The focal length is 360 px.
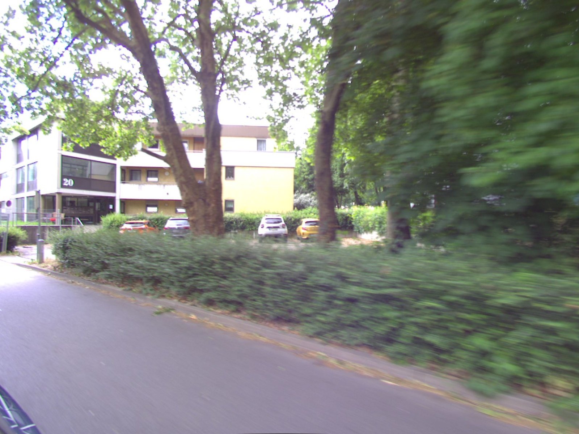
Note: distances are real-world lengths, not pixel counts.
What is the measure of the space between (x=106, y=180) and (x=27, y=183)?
22.2 feet

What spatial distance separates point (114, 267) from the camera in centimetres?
779

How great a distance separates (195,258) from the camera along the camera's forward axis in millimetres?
5679

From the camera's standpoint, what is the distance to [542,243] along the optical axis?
3.76m

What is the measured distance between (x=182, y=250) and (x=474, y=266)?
4137mm

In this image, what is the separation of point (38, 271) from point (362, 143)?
393 inches

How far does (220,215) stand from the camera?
8914mm

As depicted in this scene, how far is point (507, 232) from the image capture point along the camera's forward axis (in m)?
3.95

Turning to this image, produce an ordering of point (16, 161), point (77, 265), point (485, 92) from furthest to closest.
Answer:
point (16, 161)
point (77, 265)
point (485, 92)

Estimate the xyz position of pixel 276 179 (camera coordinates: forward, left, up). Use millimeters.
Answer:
(30243, 1110, 3035)

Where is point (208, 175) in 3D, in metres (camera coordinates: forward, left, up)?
(8.94, 2.01, 1.01)

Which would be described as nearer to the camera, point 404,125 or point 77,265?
point 404,125

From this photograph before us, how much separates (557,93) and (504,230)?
1974 mm

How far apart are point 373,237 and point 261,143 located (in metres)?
23.5

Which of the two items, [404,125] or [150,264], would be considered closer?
[404,125]

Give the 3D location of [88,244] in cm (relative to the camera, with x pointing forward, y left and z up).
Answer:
(881, 494, -65)

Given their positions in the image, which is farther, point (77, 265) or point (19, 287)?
point (77, 265)

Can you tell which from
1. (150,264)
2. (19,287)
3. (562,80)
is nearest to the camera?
(562,80)

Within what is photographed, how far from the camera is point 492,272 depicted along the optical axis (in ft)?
11.2

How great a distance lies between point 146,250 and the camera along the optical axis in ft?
22.5

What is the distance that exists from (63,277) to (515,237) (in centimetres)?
1002

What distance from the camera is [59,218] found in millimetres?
24912

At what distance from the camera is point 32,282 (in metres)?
8.78
